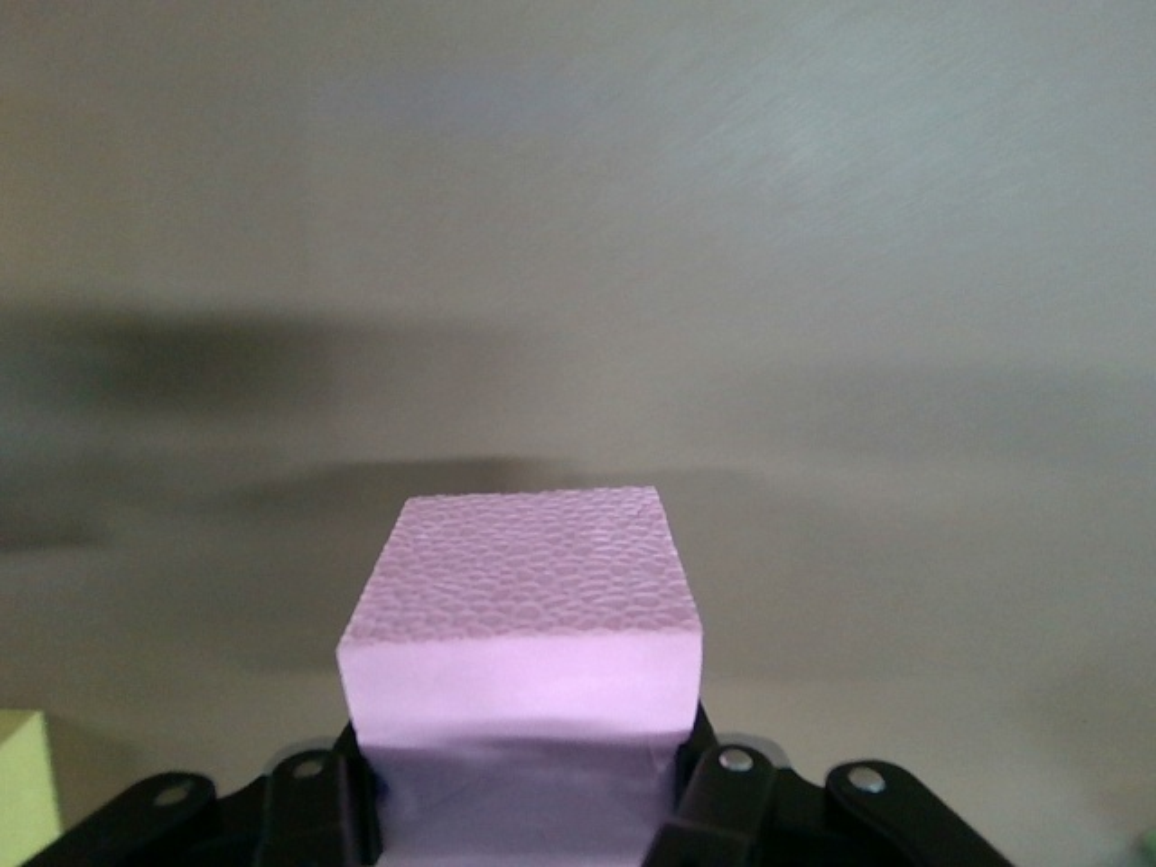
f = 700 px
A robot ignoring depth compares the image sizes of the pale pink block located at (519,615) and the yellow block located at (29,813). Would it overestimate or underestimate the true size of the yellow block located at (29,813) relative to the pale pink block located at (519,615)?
underestimate
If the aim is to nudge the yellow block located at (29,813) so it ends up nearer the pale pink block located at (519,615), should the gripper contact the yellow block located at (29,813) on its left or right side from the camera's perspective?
left
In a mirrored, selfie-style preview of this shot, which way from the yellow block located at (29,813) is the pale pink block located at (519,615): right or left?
left
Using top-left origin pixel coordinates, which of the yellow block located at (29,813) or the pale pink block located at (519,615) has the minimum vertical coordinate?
the pale pink block
